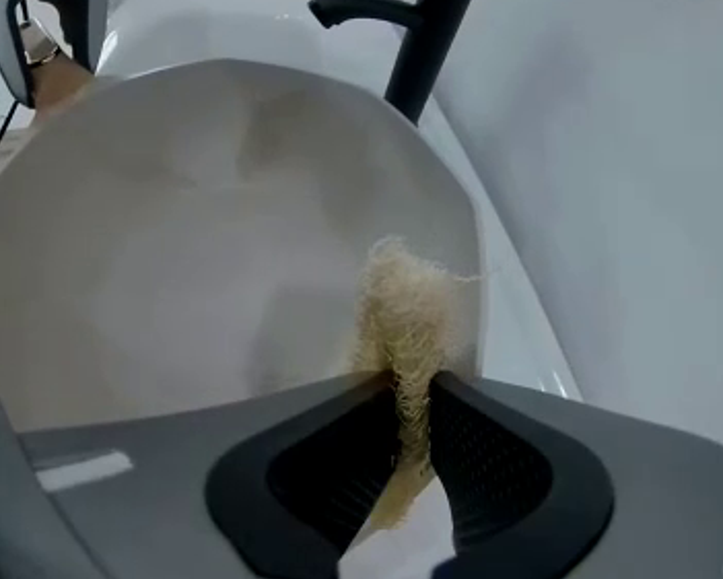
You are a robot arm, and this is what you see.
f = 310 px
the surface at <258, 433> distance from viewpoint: 6.9 cm.
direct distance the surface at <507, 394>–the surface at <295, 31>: 48.7 cm.
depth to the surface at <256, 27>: 34.5 cm.
